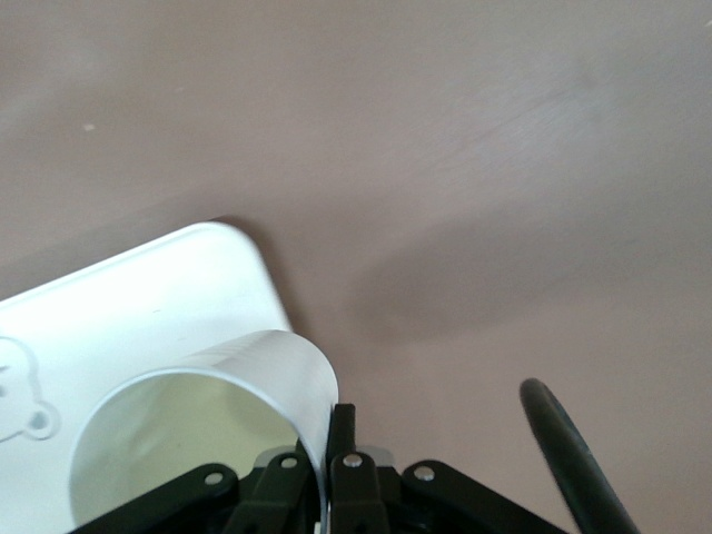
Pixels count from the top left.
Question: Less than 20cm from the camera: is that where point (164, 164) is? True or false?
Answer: False.

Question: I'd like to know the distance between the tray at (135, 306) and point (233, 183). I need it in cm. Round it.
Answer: ~11cm.

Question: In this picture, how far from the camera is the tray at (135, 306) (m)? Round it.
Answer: ~0.29m.

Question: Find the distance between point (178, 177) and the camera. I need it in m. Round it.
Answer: ~0.28m.

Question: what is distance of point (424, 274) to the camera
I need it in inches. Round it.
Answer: ~11in.

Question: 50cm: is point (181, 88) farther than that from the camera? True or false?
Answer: False.

